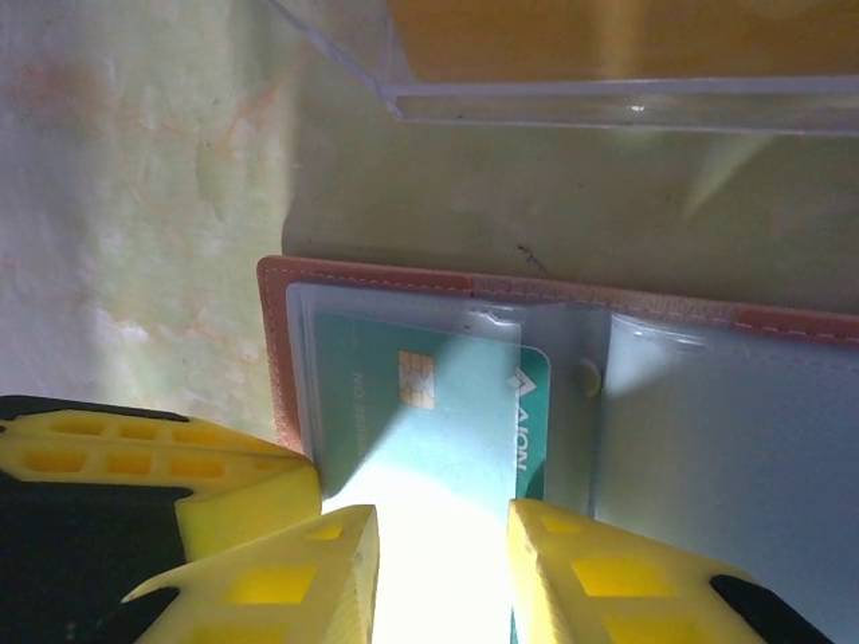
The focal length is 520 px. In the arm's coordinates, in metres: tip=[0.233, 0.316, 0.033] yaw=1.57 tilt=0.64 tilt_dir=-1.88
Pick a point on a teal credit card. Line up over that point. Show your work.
Teal credit card: at (431, 430)
Going straight down, the gripper lands at: (467, 505)
Gap right in the picture ≈ -0.007 m
Gap up in the picture ≈ 0.014 m
Picture right, in the arm's axes = (cos(yaw), sin(yaw)) = (cos(1.57), sin(1.57)) = (0.001, 1.000)
Picture up, in the arm's axes = (-sin(yaw), cos(yaw)) = (-1.000, 0.001)
Move = gap right * picture right + gap up * picture up = -0.007 * (0.001, 1.000) + 0.014 * (-1.000, 0.001) = (-0.014, -0.007) m
Goal = tip + move = (0.233, 0.316) + (-0.014, -0.007) = (0.219, 0.309) m
Distance to move = sqrt((-0.014)^2 + (-0.007)^2) = 0.016 m
Already lined up (within 0.02 m)? 0.016 < 0.02, so yes
